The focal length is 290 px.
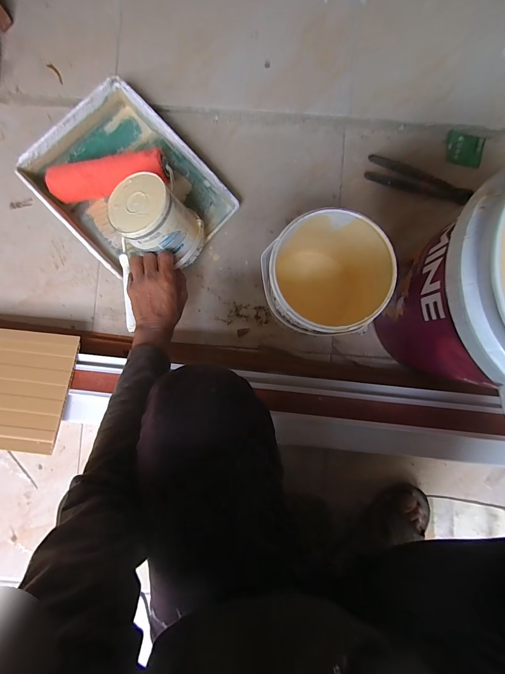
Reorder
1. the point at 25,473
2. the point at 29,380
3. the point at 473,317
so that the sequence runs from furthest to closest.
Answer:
1. the point at 25,473
2. the point at 29,380
3. the point at 473,317

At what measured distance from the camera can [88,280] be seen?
23.85 inches

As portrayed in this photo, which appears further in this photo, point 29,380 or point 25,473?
point 25,473

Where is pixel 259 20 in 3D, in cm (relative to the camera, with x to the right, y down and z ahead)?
(1.5, -67.5, 62.5)

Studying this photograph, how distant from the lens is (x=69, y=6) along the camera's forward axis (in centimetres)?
62.9

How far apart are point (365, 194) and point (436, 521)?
678 mm

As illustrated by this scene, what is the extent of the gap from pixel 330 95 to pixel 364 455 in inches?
29.27

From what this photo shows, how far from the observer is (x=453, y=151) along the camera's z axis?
2.022 feet

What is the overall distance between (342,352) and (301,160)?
1.359ft

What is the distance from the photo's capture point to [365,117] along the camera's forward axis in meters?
0.608

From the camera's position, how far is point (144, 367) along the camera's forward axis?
416 millimetres

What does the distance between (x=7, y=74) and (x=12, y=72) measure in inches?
0.47

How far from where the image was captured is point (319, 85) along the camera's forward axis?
61.6 centimetres

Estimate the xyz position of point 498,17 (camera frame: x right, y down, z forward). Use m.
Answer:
(0.502, -0.652, 0.599)

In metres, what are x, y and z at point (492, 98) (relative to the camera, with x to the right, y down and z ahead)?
(0.494, -0.490, 0.602)

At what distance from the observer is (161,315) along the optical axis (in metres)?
0.463

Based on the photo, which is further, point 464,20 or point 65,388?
point 464,20

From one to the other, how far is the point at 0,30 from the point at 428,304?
3.274ft

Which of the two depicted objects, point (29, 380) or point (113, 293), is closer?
point (29, 380)

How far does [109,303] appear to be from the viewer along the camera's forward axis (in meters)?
0.602

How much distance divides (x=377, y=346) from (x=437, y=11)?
705mm

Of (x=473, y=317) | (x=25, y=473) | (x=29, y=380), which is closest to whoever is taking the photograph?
(x=473, y=317)

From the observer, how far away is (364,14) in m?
0.630
